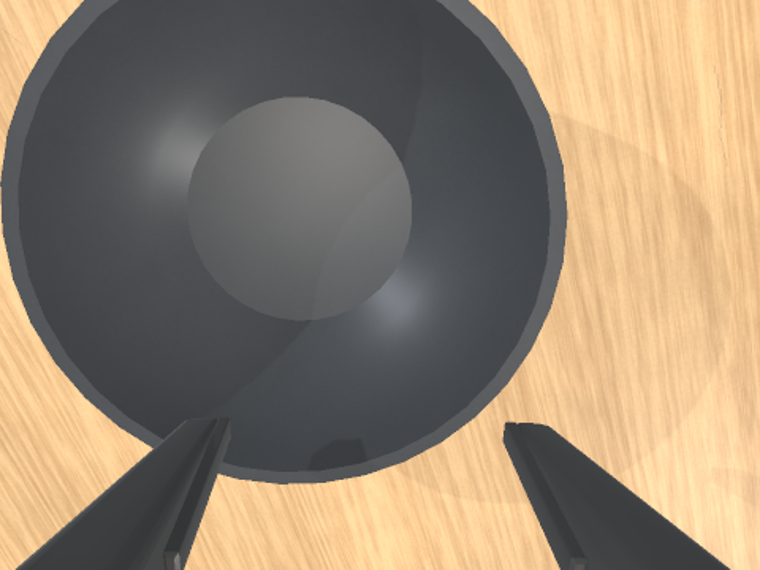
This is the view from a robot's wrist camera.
Which one is closer to the fingertips here, the bowl seen at x=285, y=222 or the spot at pixel x=702, y=189? -> The bowl seen at x=285, y=222
How much more forward travel do the fingers need to be level with the spot at pixel x=618, y=406? -> About 1.8 inches
How far must the end effector travel sideways and vertically to aim directly at the spot at pixel x=501, y=151? -> 1.0 inches right, then 1.9 inches up
How far must I push the gripper forward so the fingertips line up with the spot at pixel x=501, y=151? -> About 0.9 inches
Gripper pointing at the spot at pixel x=618, y=406 with under 2 inches of offset from its axis? Yes or no? -> No
